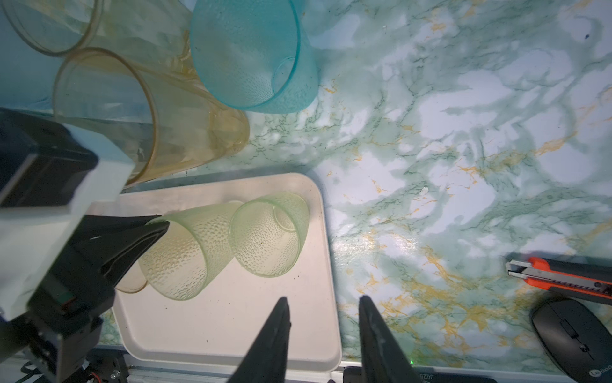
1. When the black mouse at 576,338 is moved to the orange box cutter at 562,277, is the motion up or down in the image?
up
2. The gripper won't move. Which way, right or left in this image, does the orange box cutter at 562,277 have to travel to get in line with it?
left
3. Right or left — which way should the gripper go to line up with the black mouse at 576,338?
right
